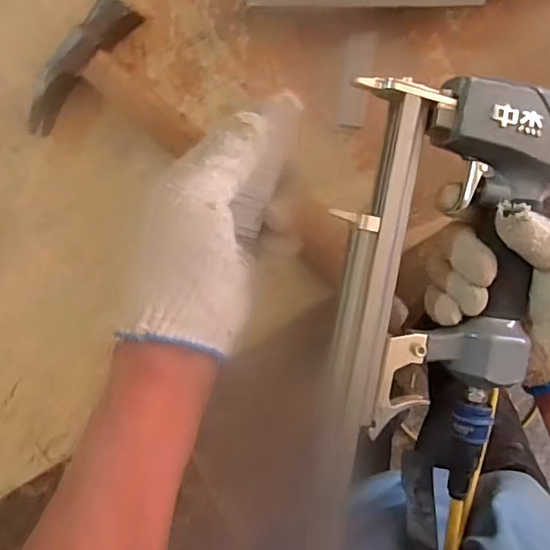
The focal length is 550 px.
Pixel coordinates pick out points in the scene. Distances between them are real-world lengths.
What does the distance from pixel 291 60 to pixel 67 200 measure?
0.258 meters

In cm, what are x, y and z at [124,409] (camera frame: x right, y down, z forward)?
(-7.6, 7.0, 31.8)

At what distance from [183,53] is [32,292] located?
0.273 m

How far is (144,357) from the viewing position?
319 millimetres

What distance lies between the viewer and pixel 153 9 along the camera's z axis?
1.716 ft

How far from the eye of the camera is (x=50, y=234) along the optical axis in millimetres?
585

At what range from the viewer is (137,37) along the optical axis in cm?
52.8

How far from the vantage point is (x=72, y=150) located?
0.566m

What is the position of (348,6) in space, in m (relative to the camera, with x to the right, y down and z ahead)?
(0.066, -0.240, 0.473)

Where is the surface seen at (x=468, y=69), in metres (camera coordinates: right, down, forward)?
(0.177, -0.188, 0.471)

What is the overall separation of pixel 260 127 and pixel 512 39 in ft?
0.947

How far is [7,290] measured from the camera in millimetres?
590

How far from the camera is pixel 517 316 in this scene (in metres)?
0.350

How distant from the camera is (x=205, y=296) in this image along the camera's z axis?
0.315m

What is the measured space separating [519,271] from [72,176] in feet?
1.411

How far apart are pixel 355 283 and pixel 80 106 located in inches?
14.08

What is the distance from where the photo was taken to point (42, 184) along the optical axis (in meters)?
0.574

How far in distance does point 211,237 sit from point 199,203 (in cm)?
1.9
